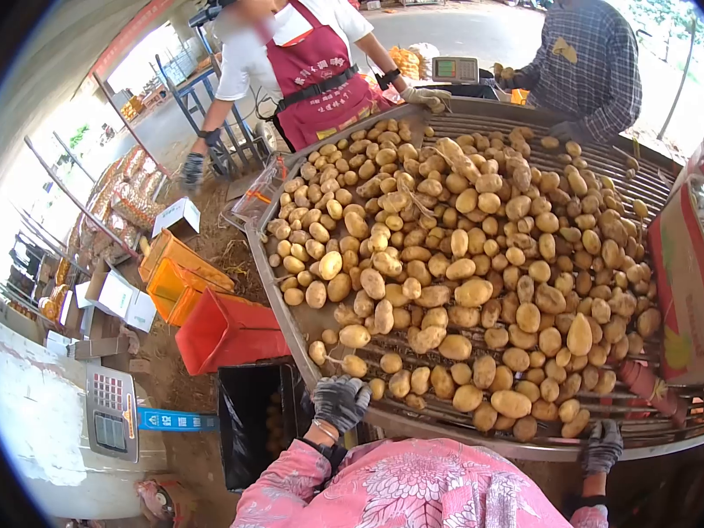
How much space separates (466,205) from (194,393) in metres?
1.837

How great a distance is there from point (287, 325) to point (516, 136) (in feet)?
2.667

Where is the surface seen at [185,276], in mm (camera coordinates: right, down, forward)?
(-727, 52, 1008)

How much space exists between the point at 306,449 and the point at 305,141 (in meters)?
0.877

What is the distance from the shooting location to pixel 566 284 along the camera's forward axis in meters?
0.408

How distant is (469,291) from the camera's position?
46.4 centimetres

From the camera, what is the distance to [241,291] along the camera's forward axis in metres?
1.634

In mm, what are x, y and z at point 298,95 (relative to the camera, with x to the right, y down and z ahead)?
(-182, -536, 729)

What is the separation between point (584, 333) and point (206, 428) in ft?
3.734

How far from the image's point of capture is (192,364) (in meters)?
0.851

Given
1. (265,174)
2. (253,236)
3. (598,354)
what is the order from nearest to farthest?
(598,354) → (253,236) → (265,174)

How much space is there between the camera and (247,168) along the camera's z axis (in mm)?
2284

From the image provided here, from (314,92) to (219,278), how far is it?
1297 millimetres

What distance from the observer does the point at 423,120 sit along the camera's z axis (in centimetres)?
82.1

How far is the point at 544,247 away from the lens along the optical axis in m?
0.442

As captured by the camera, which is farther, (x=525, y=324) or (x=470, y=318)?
(x=470, y=318)

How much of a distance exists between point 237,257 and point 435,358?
1.599 m

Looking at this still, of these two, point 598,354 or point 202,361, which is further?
point 202,361

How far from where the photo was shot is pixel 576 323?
0.356m

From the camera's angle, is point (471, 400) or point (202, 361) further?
point (202, 361)

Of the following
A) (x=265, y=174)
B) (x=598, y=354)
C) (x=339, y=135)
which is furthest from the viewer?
(x=265, y=174)

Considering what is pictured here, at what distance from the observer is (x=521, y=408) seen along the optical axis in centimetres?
33.5

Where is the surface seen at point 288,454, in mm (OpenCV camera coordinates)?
(-113, 314, 358)
